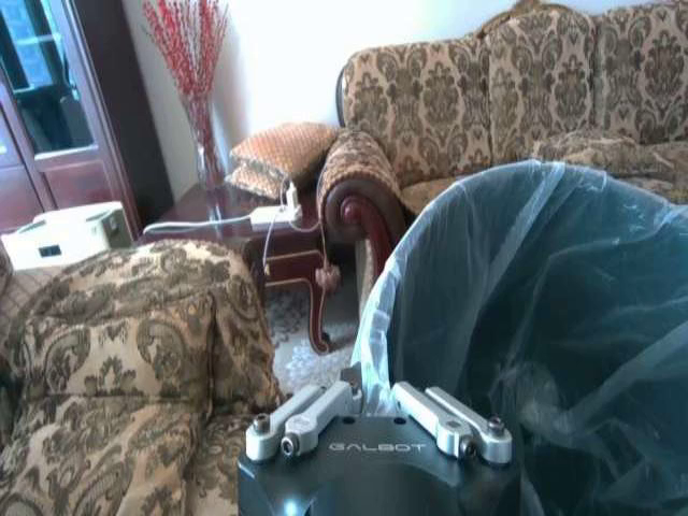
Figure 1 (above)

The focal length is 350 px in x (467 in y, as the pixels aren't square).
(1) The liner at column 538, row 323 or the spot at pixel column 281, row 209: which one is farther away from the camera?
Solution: The spot at pixel column 281, row 209.
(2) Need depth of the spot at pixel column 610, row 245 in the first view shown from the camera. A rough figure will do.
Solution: 252 millimetres.
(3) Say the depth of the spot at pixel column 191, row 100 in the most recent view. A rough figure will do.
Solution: 1844 millimetres.
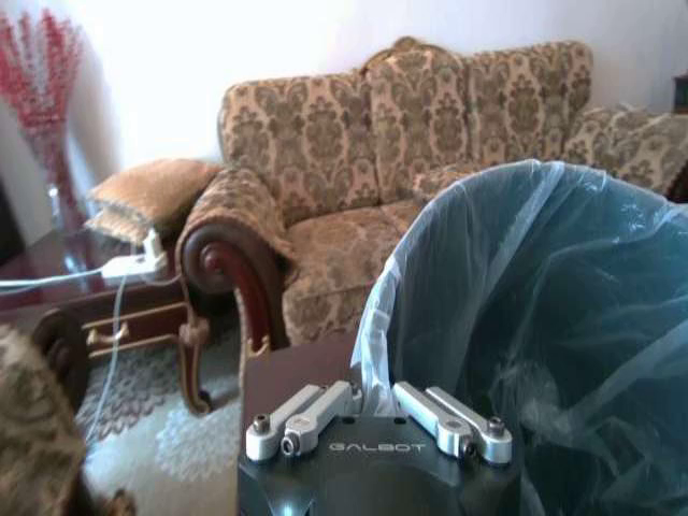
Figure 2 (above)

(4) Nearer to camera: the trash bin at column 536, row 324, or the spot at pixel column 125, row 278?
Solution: The trash bin at column 536, row 324.
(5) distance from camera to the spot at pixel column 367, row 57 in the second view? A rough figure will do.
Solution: 1983 millimetres.
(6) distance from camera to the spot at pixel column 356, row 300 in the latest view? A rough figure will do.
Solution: 1287 millimetres.
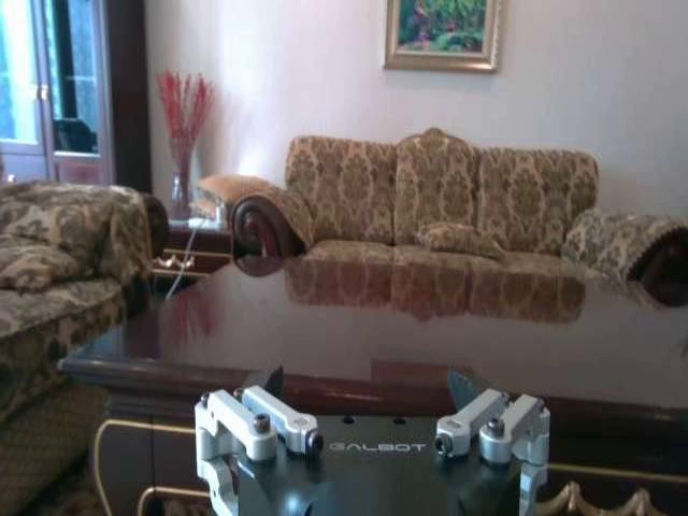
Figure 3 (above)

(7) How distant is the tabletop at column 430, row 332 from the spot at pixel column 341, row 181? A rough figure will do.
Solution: 1634 millimetres.
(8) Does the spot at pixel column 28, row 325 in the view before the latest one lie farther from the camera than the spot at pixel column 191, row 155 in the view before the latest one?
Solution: Nope.
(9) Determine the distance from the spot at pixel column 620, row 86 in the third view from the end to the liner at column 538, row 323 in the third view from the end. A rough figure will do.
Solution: 2012 millimetres.
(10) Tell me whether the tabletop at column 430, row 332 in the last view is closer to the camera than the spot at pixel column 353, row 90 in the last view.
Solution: Yep.
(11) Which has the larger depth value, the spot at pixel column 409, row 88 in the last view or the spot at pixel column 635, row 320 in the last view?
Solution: The spot at pixel column 409, row 88 in the last view.
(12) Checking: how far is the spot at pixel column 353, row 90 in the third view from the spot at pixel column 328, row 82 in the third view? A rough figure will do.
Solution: 188 millimetres.
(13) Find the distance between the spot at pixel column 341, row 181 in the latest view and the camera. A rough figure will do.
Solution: 2320 millimetres.
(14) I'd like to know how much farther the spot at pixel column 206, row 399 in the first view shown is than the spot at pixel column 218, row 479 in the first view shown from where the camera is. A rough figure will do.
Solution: 110 millimetres.
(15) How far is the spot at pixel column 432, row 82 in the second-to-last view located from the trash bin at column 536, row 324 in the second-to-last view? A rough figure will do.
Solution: 1685 millimetres.
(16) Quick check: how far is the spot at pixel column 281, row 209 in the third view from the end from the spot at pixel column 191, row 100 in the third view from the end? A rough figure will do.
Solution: 791 millimetres.
